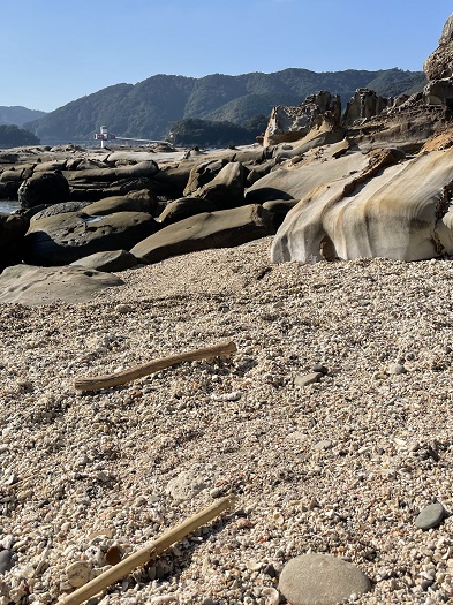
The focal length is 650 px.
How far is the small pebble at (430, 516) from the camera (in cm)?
308.0
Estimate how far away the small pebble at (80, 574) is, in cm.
325.0
